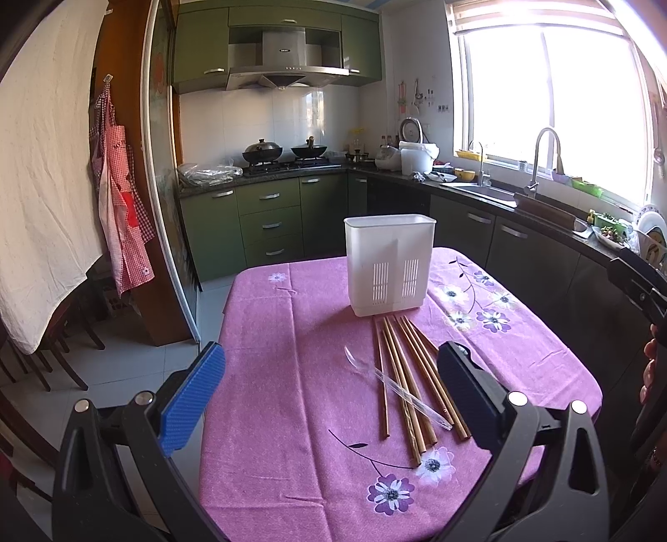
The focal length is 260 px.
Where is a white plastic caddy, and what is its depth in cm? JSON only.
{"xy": [390, 249], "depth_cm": 37.9}
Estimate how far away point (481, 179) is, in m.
1.280
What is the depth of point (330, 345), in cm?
38.2
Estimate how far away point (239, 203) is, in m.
1.672
